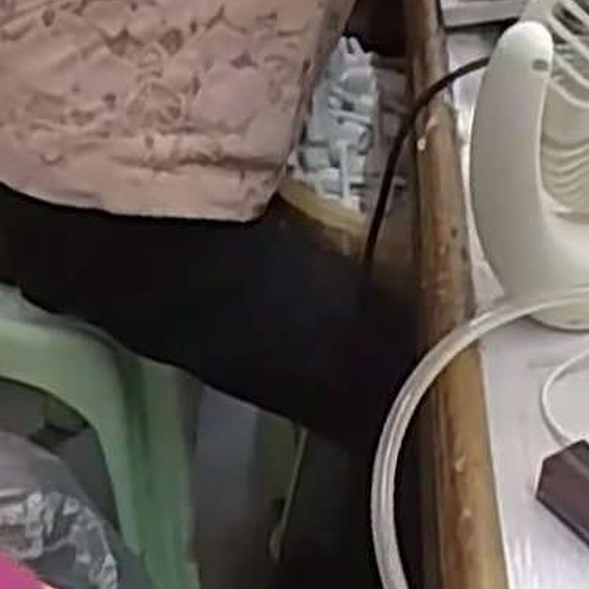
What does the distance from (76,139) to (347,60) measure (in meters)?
0.313

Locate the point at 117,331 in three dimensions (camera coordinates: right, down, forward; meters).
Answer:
(-0.141, 0.030, 1.007)

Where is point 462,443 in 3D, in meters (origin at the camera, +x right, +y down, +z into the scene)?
(0.071, 0.063, 0.518)

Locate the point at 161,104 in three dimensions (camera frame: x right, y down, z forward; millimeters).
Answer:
(-95, -137, 898)

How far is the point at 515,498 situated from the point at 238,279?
44.9cm

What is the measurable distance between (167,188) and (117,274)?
3.44 inches

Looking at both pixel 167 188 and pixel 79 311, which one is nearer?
pixel 167 188

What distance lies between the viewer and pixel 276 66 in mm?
908

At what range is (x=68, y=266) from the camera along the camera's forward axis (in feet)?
3.244

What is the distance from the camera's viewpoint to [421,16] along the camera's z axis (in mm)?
932

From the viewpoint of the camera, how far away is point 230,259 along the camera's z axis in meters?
0.933

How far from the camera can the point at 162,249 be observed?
0.925m

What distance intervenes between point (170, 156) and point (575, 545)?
504 mm

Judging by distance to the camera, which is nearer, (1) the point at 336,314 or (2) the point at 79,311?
(1) the point at 336,314

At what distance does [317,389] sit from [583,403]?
0.400 m

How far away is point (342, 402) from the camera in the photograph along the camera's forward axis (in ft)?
3.105

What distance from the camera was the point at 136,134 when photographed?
35.64 inches

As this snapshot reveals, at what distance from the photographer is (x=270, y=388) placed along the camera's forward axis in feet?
3.191

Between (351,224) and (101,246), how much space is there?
0.652ft

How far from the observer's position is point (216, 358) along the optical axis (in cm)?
97.1
